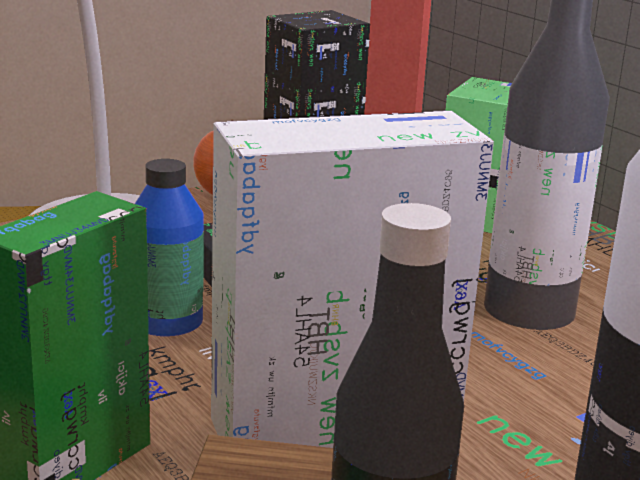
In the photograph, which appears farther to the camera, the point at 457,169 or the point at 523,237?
the point at 523,237

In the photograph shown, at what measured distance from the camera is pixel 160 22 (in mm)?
3166

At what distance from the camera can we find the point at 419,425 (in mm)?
488

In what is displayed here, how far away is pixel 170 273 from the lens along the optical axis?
2.705 ft

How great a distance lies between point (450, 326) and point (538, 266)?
0.19m

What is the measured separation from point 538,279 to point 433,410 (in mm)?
398

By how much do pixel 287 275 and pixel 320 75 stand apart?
0.40 m

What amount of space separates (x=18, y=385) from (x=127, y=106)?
270.9 cm

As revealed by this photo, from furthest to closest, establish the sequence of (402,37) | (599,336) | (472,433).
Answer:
(402,37) > (472,433) > (599,336)

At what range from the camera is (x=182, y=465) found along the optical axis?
0.69m

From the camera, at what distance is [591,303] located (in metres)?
0.93

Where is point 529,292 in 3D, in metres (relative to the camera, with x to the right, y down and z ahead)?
(0.166, 0.042, 0.872)

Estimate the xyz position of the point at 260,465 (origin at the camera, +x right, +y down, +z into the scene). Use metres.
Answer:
(-0.034, 0.129, 0.627)

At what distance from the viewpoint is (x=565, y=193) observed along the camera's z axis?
0.84 meters

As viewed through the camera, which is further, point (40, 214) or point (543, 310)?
point (543, 310)

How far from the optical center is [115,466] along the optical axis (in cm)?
68.7

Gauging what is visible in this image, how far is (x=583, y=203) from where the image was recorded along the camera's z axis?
2.786 ft
